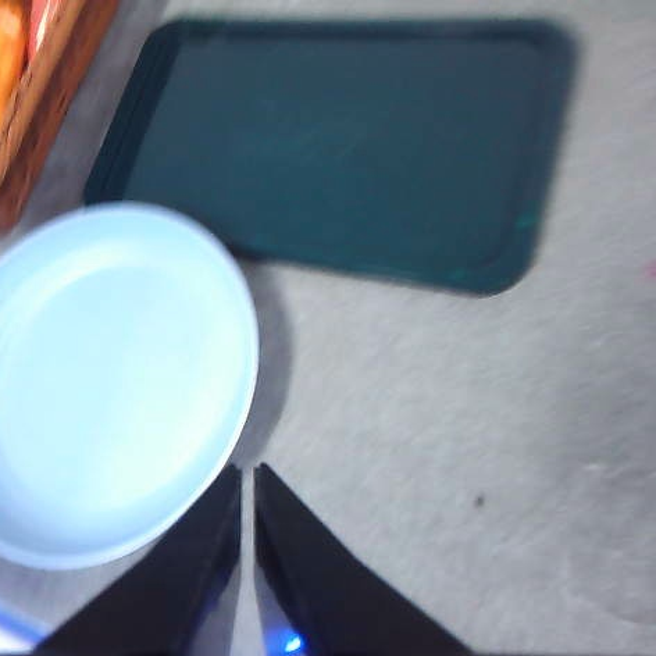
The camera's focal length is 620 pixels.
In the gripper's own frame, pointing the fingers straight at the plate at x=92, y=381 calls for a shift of 9 centimeters to the left and 8 centimeters down.
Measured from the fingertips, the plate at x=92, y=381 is 25 centimeters away.
